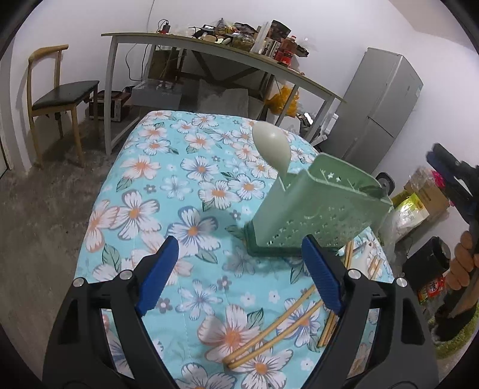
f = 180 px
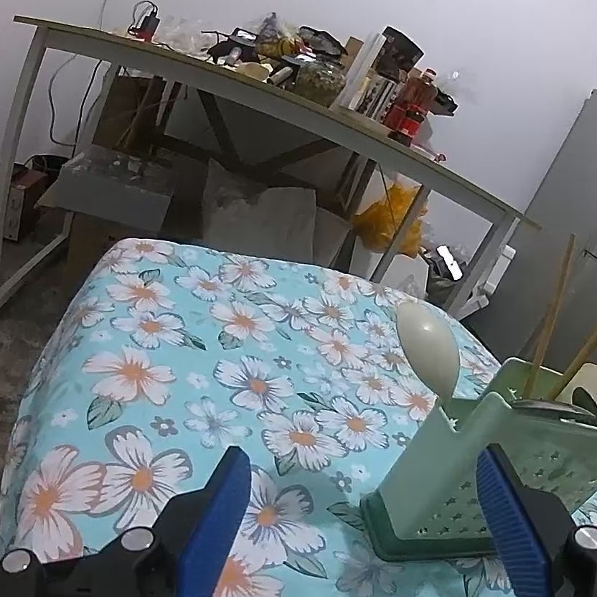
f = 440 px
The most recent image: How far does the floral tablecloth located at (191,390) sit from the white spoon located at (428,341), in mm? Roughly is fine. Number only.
180
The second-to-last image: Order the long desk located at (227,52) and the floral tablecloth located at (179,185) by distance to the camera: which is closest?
floral tablecloth
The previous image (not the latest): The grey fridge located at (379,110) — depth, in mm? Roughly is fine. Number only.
1363
